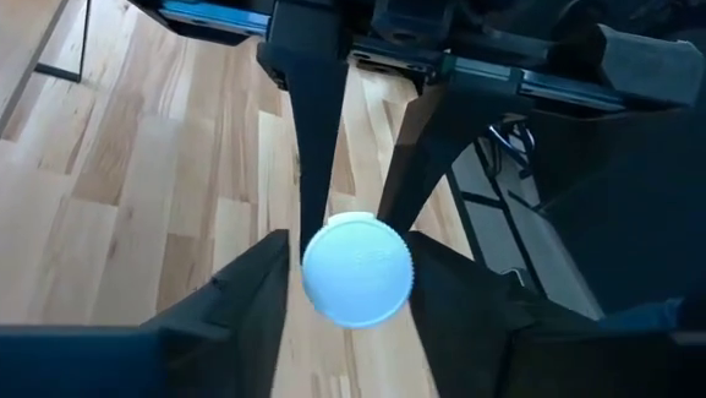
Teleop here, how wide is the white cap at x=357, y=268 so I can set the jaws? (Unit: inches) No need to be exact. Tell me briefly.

Something like 1 in.

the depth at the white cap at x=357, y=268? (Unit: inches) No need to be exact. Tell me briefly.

Approximately 4 in.

